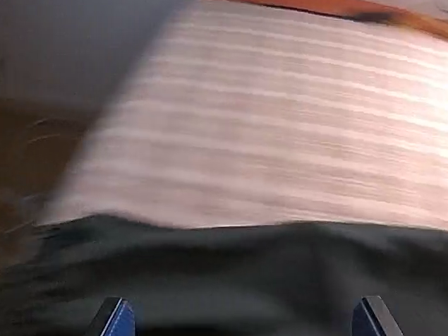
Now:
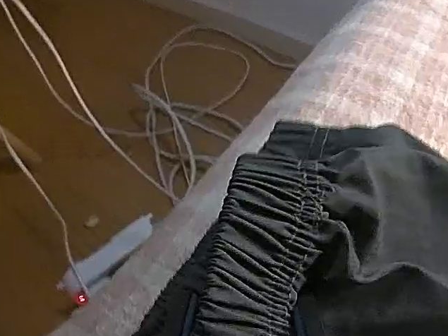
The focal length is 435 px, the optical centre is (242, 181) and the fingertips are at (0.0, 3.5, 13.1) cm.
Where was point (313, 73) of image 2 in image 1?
[92, 156]
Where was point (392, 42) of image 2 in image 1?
[155, 110]
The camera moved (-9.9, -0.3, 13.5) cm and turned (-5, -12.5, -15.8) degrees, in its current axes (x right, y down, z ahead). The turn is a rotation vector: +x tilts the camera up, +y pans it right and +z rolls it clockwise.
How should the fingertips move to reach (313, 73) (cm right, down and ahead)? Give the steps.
Same point in image 1: (92, 156)
Lens distortion: too large to triangulate
Depth by eye ≈ 23.6 cm
Right of the camera ≈ 4.0 cm
Down from the camera ≈ -6.0 cm
Offset = (right, down, depth) − fingertips = (4.0, -6.0, 23.6) − (0.0, 3.5, 13.1) = (4.0, -9.5, 10.5) cm
Between the fingers? no
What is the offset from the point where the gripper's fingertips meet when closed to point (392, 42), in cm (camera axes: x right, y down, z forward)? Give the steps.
Same point in image 1: (155, 110)
Lens distortion: too large to triangulate
Depth by eye ≈ 25.0 cm
Right of the camera ≈ 9.4 cm
Down from the camera ≈ -8.6 cm
Offset = (right, down, depth) − fingertips = (9.4, -8.6, 25.0) − (0.0, 3.5, 13.1) = (9.4, -12.1, 11.9) cm
Between the fingers? no
